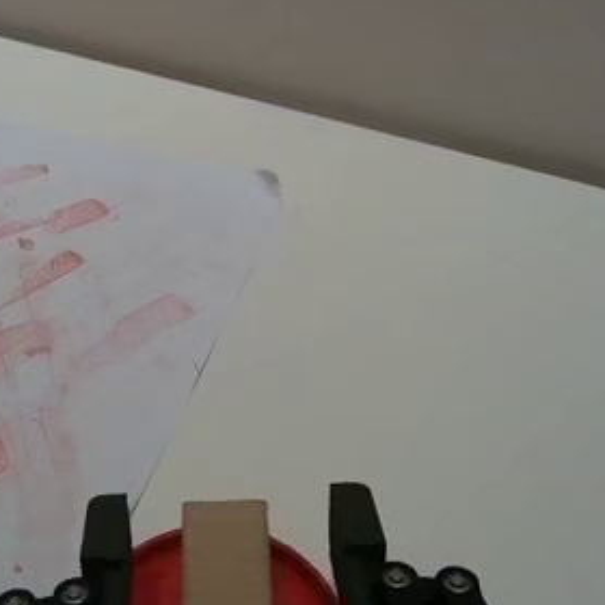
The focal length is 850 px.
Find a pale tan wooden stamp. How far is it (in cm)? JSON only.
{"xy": [225, 597], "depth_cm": 15.7}
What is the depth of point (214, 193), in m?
0.30
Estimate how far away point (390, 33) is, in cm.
30.5
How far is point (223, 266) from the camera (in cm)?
28.0
